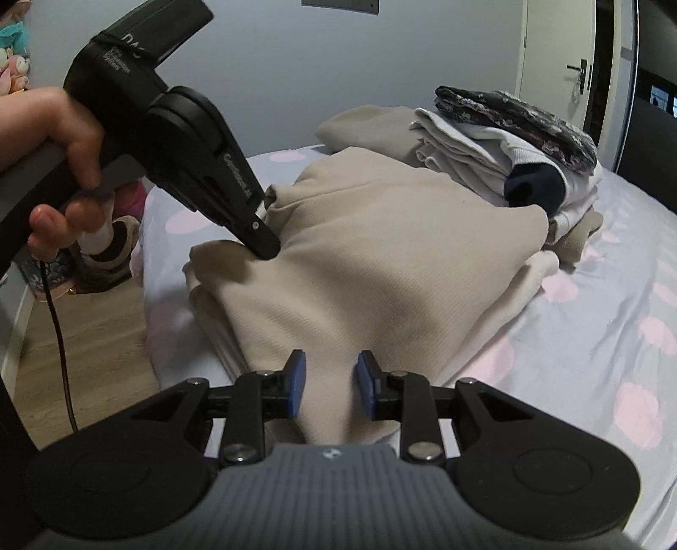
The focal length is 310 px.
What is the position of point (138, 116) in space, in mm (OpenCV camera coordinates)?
(-87, -74, 106)

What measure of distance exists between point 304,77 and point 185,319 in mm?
1546

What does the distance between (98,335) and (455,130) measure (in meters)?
1.223

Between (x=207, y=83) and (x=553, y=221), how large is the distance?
1.471m

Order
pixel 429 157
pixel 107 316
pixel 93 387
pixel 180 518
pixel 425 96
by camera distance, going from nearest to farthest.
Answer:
pixel 180 518
pixel 429 157
pixel 93 387
pixel 107 316
pixel 425 96

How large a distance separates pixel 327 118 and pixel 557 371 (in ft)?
5.448

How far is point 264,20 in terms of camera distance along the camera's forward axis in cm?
107.3

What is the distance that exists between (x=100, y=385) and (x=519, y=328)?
107.8cm

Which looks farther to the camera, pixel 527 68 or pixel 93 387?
pixel 527 68

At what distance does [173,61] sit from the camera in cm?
101.5

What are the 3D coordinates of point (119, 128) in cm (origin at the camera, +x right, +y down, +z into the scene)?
(-9.9, -7.2, 10.9)

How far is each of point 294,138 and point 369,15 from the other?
2.761 feet

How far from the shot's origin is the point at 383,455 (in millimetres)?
55

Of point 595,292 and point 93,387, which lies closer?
point 595,292

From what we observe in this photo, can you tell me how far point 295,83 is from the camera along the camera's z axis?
1350 millimetres

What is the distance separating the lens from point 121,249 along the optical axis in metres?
1.084

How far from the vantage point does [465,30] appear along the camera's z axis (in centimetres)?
149.9

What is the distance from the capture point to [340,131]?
590 millimetres

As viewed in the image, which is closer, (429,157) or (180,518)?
(180,518)

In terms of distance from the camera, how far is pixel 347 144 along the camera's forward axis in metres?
0.576

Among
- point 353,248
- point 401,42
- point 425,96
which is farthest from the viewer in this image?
point 425,96

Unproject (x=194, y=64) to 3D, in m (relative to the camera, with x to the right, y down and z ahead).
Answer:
(-0.631, -0.992, 1.075)

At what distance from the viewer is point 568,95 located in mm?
1514
